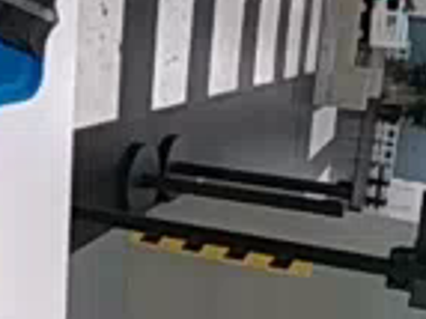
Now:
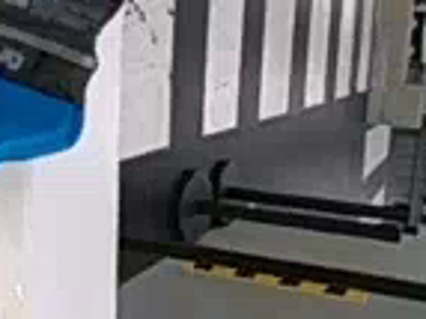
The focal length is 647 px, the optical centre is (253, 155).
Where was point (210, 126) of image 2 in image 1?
[159, 101]
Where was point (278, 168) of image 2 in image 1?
[226, 145]
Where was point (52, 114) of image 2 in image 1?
[12, 65]
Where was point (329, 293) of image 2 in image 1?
[273, 266]
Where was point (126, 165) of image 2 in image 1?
[78, 134]
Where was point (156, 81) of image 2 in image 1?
[106, 53]
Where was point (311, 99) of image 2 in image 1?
[260, 78]
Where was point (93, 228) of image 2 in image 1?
[47, 184]
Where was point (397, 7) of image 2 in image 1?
out of view
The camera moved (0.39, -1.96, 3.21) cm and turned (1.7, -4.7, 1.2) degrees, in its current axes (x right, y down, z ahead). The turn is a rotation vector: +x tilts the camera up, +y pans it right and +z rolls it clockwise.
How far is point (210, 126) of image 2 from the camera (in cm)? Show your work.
In image 1: (159, 101)
Lens distortion: small
Without the rotation = (159, 101) rotated by (-1.7, 4.7, -1.2) degrees = (212, 122)
Shift in y = 122 - 126 = -4 px, too small to triangulate
Depth by eye: about 286.7 cm
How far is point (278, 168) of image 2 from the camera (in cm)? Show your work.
In image 1: (226, 145)
Lens distortion: small
Without the rotation = (226, 145) rotated by (-1.7, 4.7, -1.2) degrees = (279, 164)
Shift in y = 164 - 168 = -4 px, too small to triangulate
Depth by eye: about 396.1 cm
